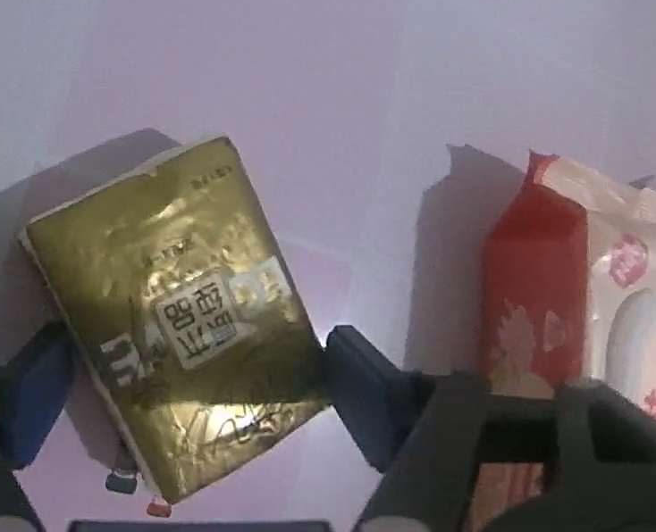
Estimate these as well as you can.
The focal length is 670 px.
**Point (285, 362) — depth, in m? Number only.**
0.147

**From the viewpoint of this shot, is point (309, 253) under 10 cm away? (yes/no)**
no

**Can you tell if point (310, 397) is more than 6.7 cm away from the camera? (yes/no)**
yes

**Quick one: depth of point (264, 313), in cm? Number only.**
14.5

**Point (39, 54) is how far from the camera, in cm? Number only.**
15.5

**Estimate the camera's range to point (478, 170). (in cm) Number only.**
21.9

